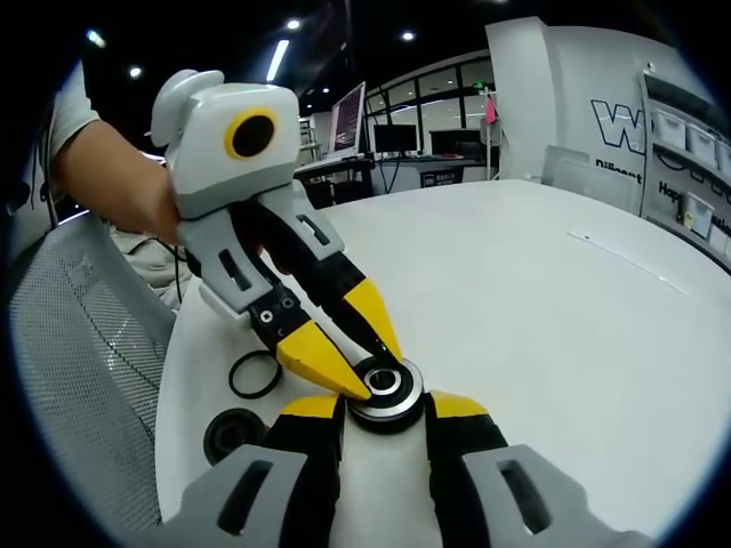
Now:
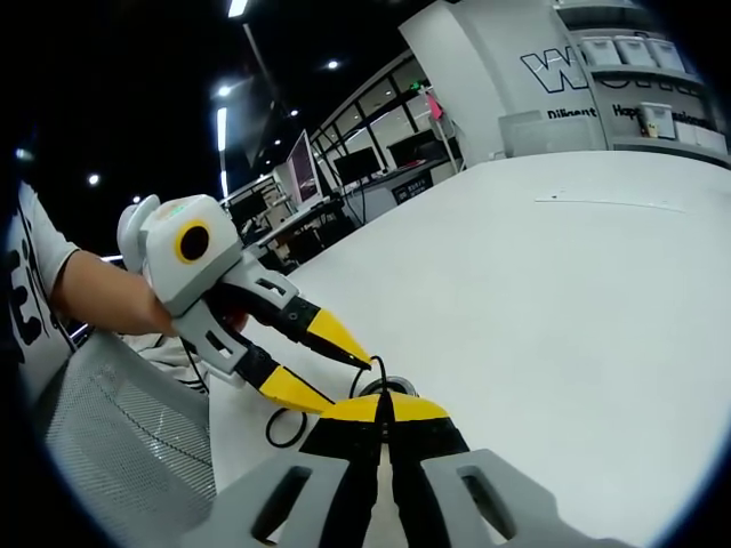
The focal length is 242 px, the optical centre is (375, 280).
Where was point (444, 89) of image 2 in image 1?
[506, 99]
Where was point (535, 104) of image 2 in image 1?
[587, 147]
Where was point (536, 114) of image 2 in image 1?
[585, 157]
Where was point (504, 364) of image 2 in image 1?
[514, 378]
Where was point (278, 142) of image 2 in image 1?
[326, 90]
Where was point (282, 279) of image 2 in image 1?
moved
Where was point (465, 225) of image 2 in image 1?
[495, 229]
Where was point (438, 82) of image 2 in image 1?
[502, 90]
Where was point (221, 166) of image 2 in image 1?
hidden
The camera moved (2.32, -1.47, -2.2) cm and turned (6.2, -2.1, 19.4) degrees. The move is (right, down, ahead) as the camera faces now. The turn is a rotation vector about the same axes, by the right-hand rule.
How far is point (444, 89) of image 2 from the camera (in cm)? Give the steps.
Same point in image 1: (506, 99)
Lens distortion: too large to triangulate
Estimated depth ≈ 174.5 cm
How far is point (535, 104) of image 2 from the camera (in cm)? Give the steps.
Same point in image 1: (587, 147)
Lens distortion: too large to triangulate
Estimated depth ≈ 135.7 cm
